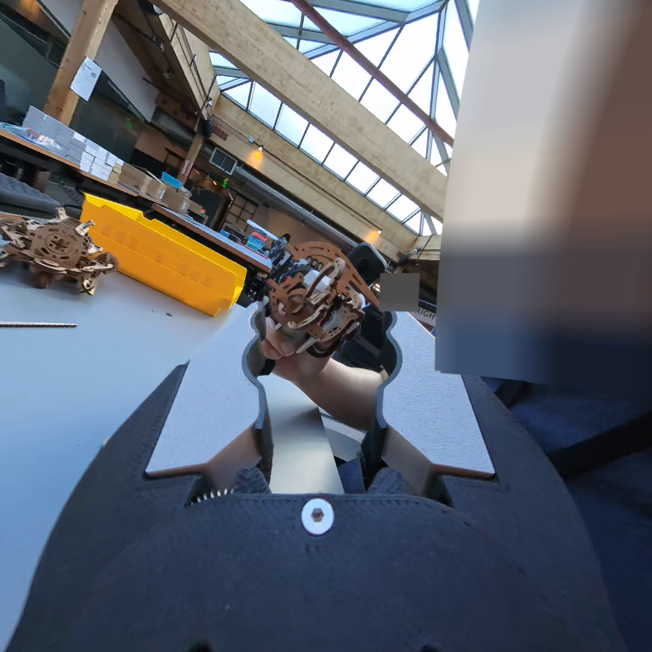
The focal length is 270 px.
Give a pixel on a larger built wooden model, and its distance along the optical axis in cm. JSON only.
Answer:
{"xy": [53, 250], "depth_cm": 33.1}

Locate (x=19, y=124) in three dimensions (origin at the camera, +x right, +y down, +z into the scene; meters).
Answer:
(-4.947, -3.253, 4.415)

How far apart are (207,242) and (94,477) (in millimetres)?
1872

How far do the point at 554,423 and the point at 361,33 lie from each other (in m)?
7.00

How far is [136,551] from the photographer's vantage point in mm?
46

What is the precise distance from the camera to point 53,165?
2.21m

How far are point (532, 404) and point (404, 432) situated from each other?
0.742ft

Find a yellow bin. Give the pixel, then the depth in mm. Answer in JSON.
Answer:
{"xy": [165, 261], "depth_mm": 517}

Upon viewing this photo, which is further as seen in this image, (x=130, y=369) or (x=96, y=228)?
(x=96, y=228)

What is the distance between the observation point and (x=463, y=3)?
13.446 ft

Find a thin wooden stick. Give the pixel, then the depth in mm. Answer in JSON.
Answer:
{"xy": [38, 325], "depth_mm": 264}

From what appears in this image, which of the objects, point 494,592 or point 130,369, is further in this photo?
point 130,369

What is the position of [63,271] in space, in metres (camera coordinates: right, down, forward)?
(-0.319, -0.066, 0.333)

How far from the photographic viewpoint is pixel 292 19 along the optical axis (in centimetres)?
481.5

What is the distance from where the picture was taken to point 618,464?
169 millimetres

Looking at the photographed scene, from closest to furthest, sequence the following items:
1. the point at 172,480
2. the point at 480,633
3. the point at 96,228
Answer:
the point at 480,633, the point at 172,480, the point at 96,228

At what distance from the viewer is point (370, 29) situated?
189.43 inches

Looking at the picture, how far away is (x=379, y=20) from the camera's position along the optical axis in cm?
474.7

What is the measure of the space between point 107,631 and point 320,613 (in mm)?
30

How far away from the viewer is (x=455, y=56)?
15.441 ft

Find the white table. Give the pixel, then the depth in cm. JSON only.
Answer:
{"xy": [106, 352], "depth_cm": 28.3}
